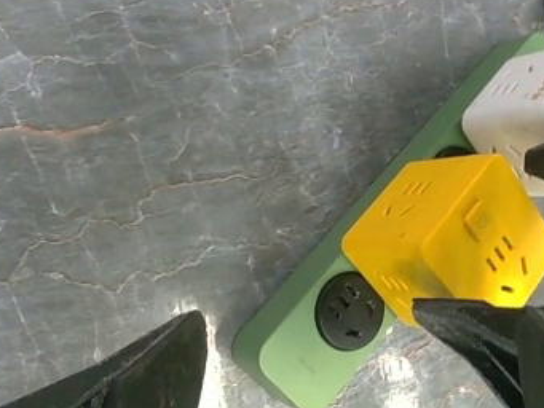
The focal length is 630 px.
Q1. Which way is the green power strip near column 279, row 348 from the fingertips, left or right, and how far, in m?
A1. left 0.04 m

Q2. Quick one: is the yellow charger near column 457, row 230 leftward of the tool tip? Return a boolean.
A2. false

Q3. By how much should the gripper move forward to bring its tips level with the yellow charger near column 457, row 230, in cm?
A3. approx. 8 cm

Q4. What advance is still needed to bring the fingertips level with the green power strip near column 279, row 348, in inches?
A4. approx. 2 in

